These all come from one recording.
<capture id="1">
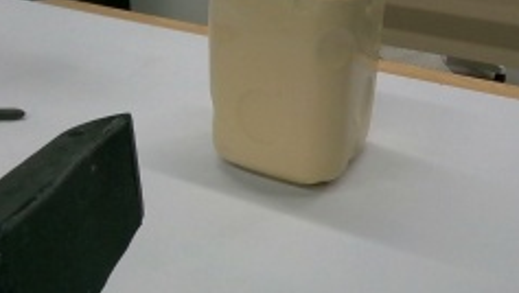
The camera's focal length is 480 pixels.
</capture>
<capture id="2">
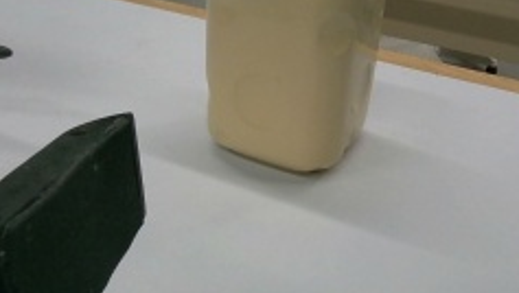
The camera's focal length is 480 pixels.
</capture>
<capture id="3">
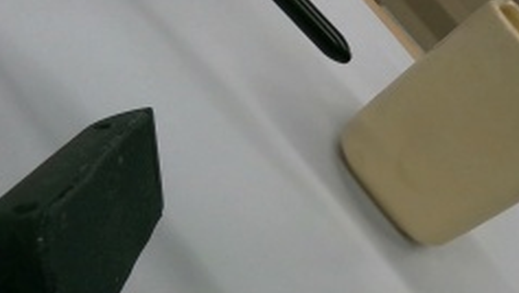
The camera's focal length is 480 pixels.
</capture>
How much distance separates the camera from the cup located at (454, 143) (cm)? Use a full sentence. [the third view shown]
The depth of the cup located at (454, 143) is 20.7 cm.
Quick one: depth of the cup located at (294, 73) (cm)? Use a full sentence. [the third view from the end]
Seen from the camera, the cup located at (294, 73) lies at a depth of 22.9 cm.
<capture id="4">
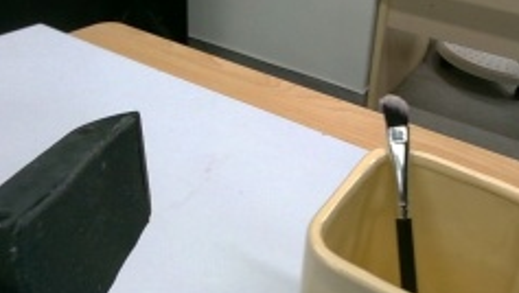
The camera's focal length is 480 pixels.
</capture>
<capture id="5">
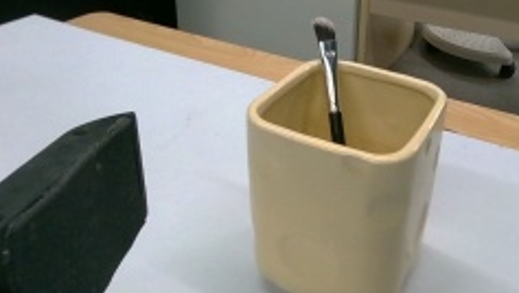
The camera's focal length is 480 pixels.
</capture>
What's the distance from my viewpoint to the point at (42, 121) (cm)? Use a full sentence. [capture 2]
The point at (42, 121) has a depth from the camera of 30.6 cm.
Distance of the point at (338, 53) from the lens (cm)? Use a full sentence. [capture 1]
The z-distance from the camera to the point at (338, 53) is 22.3 cm.
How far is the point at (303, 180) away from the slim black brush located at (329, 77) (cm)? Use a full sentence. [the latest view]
The slim black brush located at (329, 77) lies at a distance from the point at (303, 180) of about 7.2 cm.
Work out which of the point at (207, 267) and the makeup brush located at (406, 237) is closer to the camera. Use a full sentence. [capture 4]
For the point at (207, 267) versus the makeup brush located at (406, 237), closer to the camera is the makeup brush located at (406, 237).
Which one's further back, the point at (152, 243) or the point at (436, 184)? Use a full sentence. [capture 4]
Between the point at (152, 243) and the point at (436, 184), the more distant from the lens is the point at (152, 243).
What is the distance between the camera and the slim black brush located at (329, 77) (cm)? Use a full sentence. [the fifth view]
The slim black brush located at (329, 77) has a depth from the camera of 25.4 cm.
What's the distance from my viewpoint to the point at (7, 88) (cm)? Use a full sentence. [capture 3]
The estimated depth of the point at (7, 88) from the camera is 16.4 cm.
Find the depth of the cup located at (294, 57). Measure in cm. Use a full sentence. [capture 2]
The cup located at (294, 57) has a depth from the camera of 22.4 cm.
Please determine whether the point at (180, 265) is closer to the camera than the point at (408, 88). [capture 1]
Yes
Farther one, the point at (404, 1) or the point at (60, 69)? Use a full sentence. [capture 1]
Between the point at (404, 1) and the point at (60, 69), the more distant from the lens is the point at (404, 1).
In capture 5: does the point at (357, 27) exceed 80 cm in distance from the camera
Yes
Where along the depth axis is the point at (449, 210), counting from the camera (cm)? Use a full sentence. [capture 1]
The point at (449, 210) is at a depth of 24.8 cm.
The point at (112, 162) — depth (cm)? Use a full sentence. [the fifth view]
The camera sees the point at (112, 162) at a depth of 8.5 cm.
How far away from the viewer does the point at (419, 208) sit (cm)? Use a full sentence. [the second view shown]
The point at (419, 208) is at a depth of 24.1 cm.
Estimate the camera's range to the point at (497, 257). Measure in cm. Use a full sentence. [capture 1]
Looking through the camera, the point at (497, 257) is about 21.6 cm away.
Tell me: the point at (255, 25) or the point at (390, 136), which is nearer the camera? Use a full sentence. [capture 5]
Looking at the point at (255, 25) and the point at (390, 136), the camera sits closer to the point at (390, 136).
